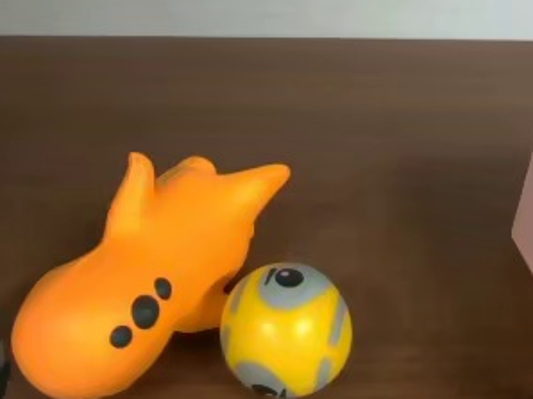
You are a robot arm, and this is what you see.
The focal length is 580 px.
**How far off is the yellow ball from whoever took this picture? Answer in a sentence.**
It's about 23.5 centimeters away.

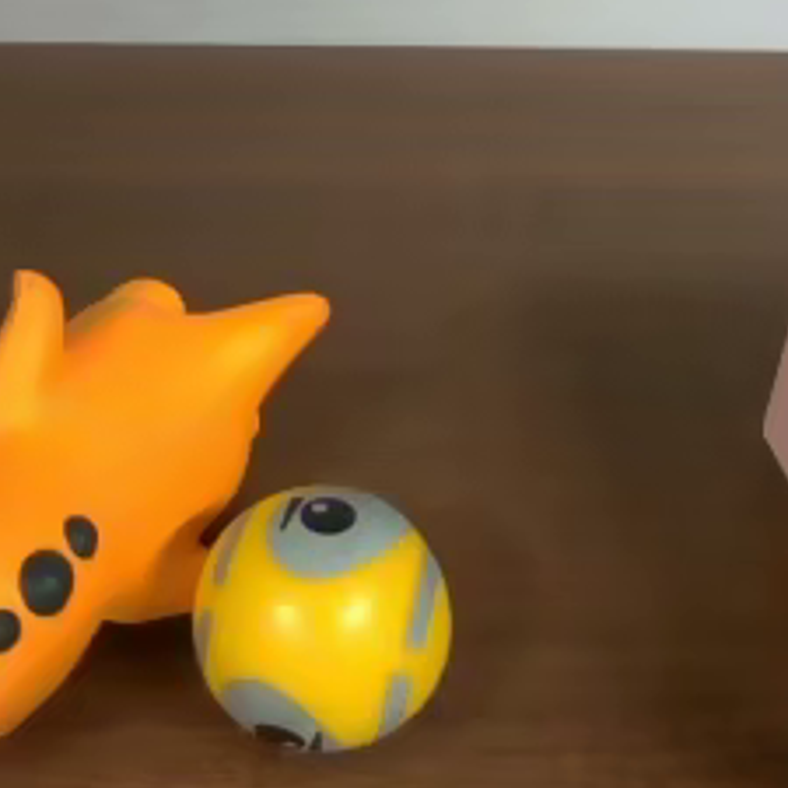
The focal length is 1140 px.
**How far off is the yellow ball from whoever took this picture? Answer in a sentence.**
It's about 23.4 centimeters away.

